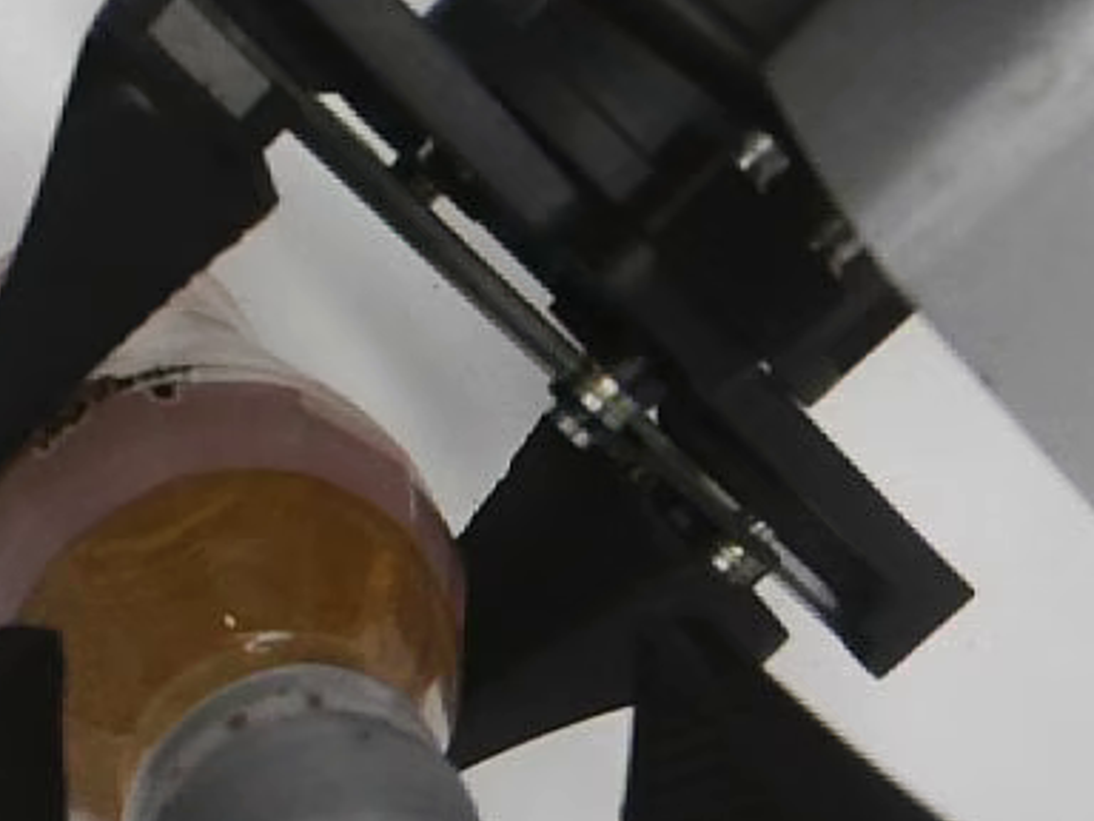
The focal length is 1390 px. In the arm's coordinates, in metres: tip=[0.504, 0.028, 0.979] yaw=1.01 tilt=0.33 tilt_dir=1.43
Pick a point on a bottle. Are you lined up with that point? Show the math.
Bottle: at (235, 551)
Going straight down, the gripper lands at: (358, 733)
Error right in the picture ≈ -0.004 m
Error up in the picture ≈ 0.007 m
Picture right, in the arm's axes = (cos(yaw), sin(yaw)) = (cos(1.01), sin(1.01)) = (0.532, 0.847)
Picture up, in the arm's axes = (-sin(yaw), cos(yaw)) = (-0.847, 0.532)
Move = error right × picture right + error up × picture up = -0.004 × (0.532, 0.847) + 0.007 × (-0.847, 0.532) = (-0.008, 0.000) m
New position = tip + move = (0.504, 0.028) + (-0.008, 0.000) = (0.496, 0.028) m
Distance to move = √((-0.008)² + 0.000²) = 0.008 m
Lined up (within 0.02 m)? 0.008 < 0.02, so yes
